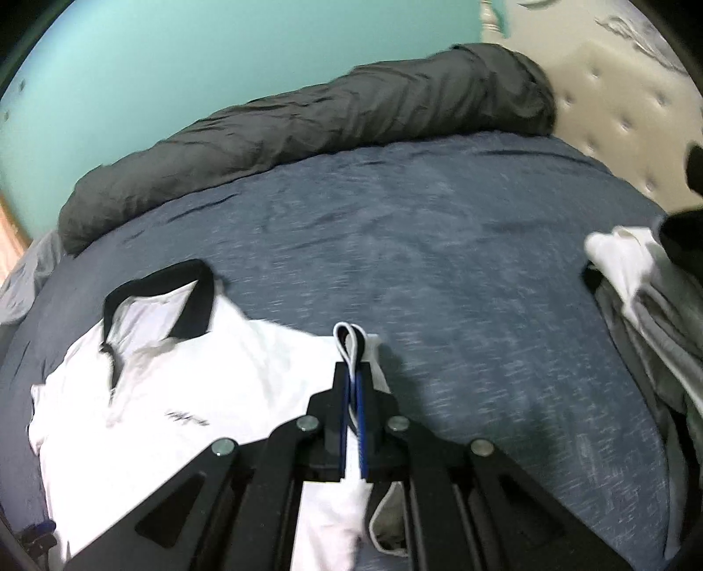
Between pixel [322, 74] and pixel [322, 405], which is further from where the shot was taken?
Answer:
Pixel [322, 74]
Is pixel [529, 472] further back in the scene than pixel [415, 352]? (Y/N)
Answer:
N
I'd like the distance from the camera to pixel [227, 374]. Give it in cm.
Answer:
Approx. 23.5 cm
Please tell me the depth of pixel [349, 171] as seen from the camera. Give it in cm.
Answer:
Approx. 52.9 cm
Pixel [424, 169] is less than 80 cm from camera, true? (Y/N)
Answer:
Y
